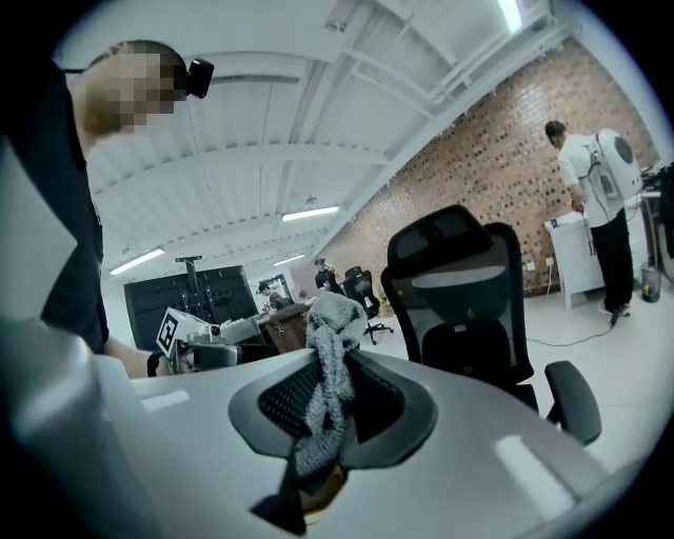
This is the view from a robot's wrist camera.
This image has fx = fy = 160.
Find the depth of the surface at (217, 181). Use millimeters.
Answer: 1701 millimeters.
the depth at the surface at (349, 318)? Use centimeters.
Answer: 10 centimeters.
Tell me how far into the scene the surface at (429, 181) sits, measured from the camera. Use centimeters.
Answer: 209 centimeters.
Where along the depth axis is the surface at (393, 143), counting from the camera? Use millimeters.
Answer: 2269 millimeters.
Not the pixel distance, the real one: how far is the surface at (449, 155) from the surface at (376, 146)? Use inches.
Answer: 46 inches.
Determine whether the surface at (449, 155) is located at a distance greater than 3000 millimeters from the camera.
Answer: No.
